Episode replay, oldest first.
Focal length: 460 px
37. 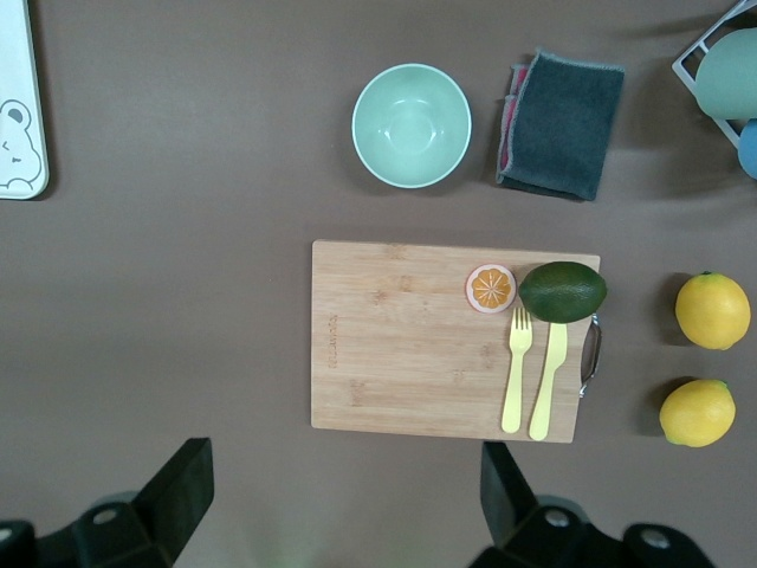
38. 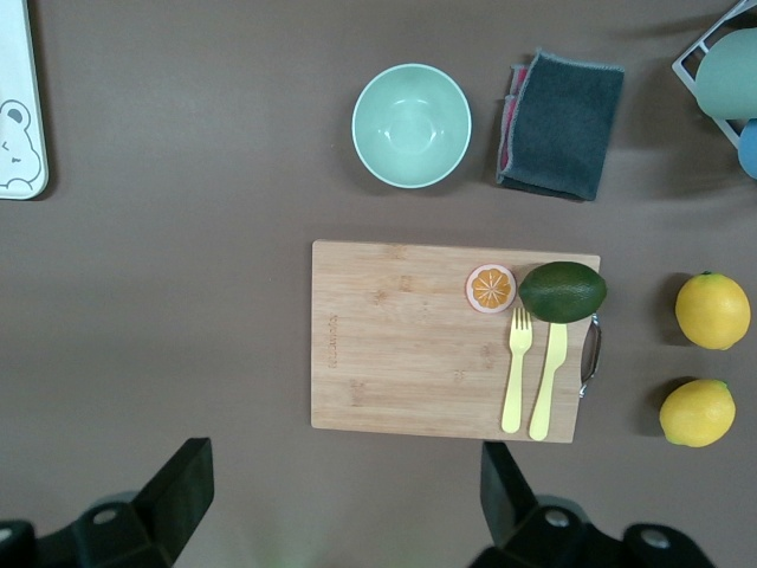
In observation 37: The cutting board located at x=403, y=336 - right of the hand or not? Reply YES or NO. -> YES.
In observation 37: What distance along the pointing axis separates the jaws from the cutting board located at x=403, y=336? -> 38.0 cm.
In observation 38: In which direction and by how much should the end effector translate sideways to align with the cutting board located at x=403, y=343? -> Right 4.0 cm.
